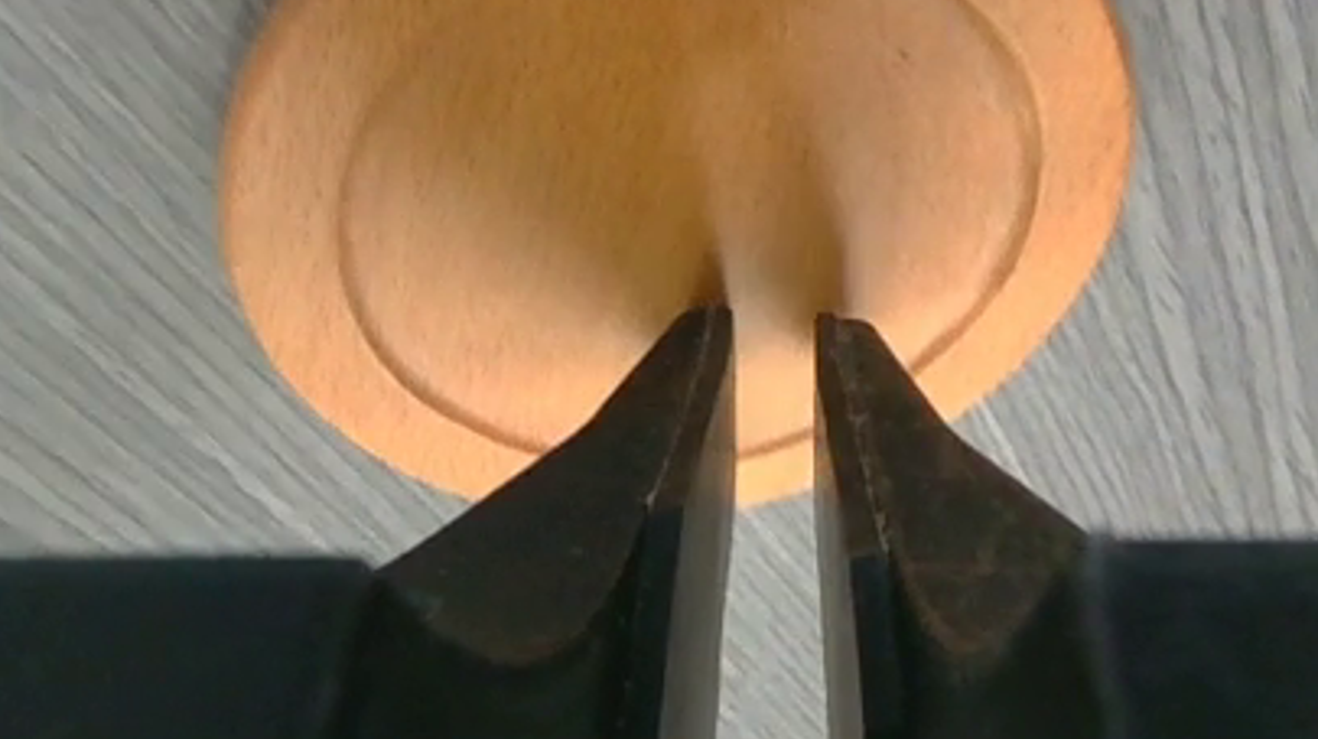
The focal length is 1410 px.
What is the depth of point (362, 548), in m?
0.170
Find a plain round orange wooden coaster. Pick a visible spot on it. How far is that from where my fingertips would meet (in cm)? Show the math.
Where the fingertips would meet: pixel (760, 340), depth ≈ 14.9 cm
Plain round orange wooden coaster: pixel (691, 56), depth ≈ 12.8 cm
Ahead = object depth − fingertip depth = 12.8 − 14.9 = -2.1 cm
Right of the fingertips ≈ -0.6 cm
Down from the fingertips ≈ -2.8 cm
Distance = √(ahead² + right² + down²) = √((-2.1)² + (-0.6)² + (-2.8)²) = 3.6 cm
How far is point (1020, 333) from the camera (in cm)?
15.7
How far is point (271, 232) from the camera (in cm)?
12.9
